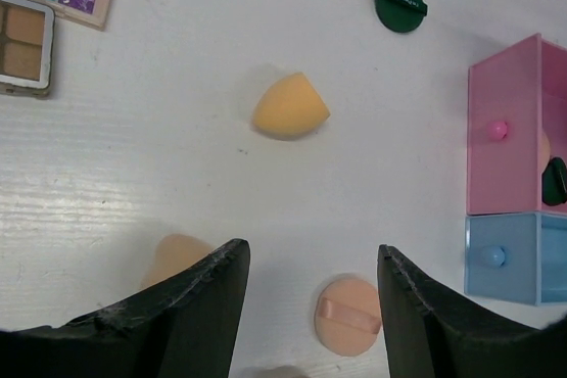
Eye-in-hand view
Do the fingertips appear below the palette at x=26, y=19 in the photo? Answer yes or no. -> Yes.
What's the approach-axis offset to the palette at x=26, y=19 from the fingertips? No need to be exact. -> Around 5in.
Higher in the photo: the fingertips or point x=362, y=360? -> The fingertips.
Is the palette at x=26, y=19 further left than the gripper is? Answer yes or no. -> Yes.
